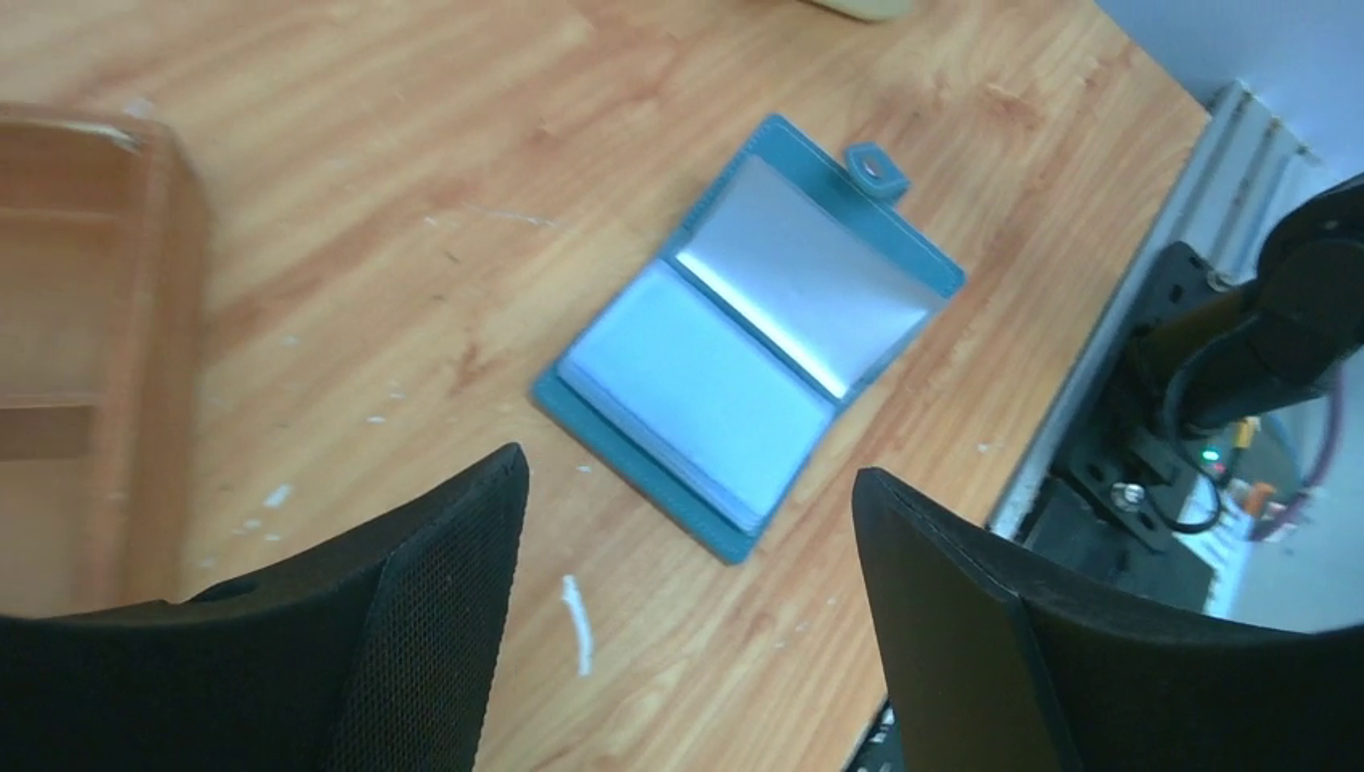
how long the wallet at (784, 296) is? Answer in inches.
~6.1 inches
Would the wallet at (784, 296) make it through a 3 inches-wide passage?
No
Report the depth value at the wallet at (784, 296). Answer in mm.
~279 millimetres
